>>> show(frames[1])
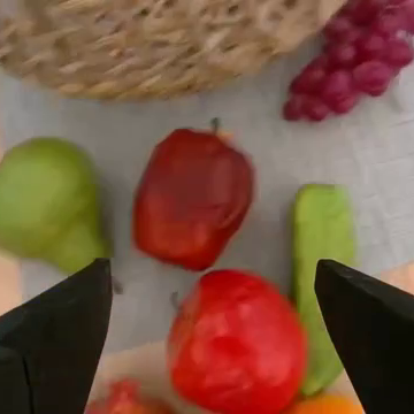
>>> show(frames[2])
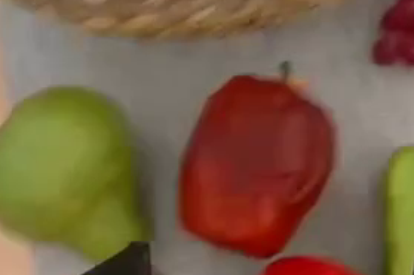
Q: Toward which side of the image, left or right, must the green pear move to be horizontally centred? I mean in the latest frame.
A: right
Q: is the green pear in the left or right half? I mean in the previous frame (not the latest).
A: left
